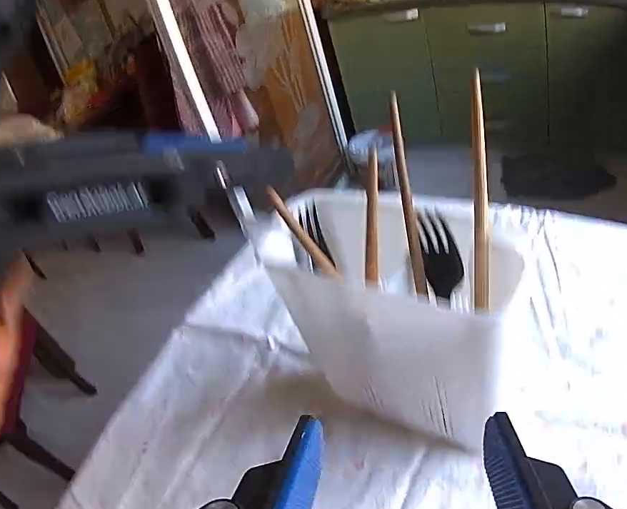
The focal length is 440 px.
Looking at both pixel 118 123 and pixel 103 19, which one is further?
pixel 103 19

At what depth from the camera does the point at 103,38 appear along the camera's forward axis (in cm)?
278.2

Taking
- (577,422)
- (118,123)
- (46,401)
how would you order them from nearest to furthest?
(577,422), (46,401), (118,123)

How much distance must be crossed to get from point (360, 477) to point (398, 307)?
0.152m

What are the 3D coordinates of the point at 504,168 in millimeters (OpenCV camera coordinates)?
(812, -400, 1775)

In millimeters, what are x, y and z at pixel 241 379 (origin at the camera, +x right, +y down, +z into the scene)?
(-68, 112, 392)

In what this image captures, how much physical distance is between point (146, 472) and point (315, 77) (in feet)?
5.495

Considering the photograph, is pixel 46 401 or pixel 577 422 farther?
pixel 46 401

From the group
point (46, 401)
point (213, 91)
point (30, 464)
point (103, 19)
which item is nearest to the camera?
point (213, 91)

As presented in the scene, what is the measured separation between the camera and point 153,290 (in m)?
1.904

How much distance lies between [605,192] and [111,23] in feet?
10.659

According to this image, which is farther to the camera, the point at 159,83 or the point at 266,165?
the point at 159,83

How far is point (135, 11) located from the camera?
2360 mm

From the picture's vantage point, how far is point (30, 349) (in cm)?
121.6

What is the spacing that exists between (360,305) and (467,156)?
1860 millimetres

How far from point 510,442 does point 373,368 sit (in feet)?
0.580

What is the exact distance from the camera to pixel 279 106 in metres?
1.515

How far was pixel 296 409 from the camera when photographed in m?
0.347

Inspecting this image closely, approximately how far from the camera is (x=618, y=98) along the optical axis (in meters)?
1.388

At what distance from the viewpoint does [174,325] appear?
5.462ft

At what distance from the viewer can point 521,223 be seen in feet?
1.428

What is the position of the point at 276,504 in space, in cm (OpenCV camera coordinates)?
(-0.9, 4.8, 7.7)

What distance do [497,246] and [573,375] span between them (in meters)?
0.166
